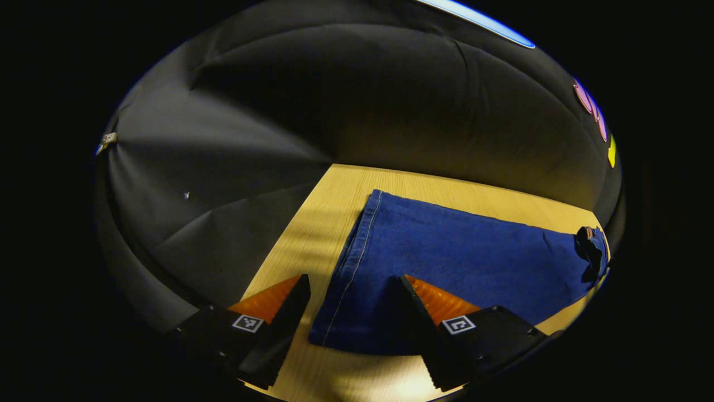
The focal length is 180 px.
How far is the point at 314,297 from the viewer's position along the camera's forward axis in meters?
0.139

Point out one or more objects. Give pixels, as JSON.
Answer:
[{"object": "pale wood-grain worktop", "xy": [312, 223]}]

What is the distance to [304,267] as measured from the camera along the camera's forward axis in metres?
0.165
